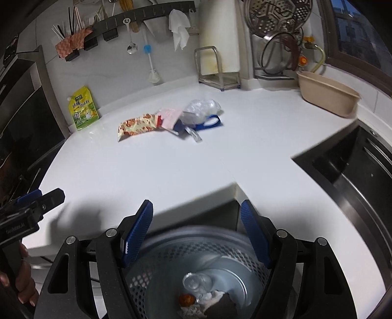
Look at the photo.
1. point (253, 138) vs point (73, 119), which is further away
point (73, 119)
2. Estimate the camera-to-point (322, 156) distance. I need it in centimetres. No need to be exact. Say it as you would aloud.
eighteen centimetres
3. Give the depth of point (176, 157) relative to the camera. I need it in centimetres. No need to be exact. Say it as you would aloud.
twenty-three centimetres
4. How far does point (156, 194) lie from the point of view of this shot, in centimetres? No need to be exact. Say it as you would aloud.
eighteen centimetres
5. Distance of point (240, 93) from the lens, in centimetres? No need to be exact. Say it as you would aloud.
forty-four centimetres
